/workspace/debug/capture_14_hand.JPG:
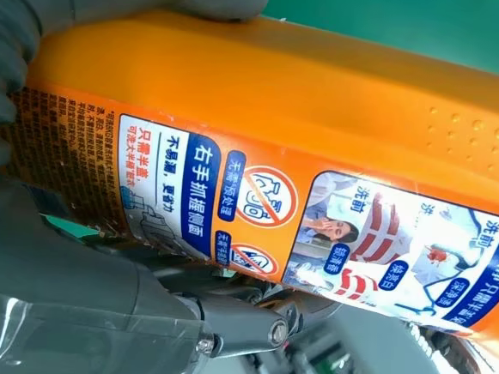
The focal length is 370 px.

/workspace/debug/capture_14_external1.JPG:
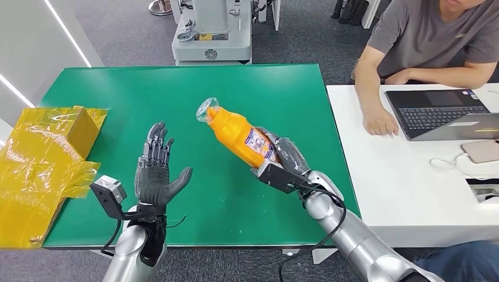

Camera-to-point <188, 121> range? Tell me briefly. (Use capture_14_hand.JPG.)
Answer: Roughly 3.4 in from the viewpoint.
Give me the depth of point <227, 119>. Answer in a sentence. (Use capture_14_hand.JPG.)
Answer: It's roughly 3.4 in from the lens.
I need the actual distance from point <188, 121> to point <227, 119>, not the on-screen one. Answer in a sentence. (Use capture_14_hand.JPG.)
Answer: I get 0.4 in.
